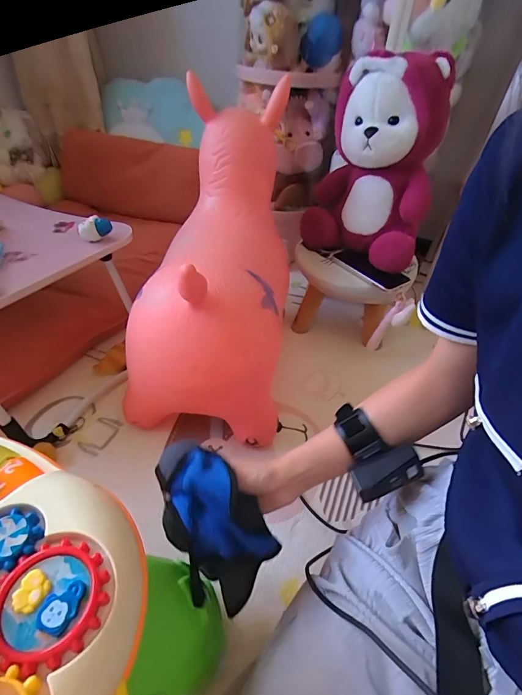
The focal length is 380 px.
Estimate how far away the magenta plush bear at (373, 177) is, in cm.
70.9
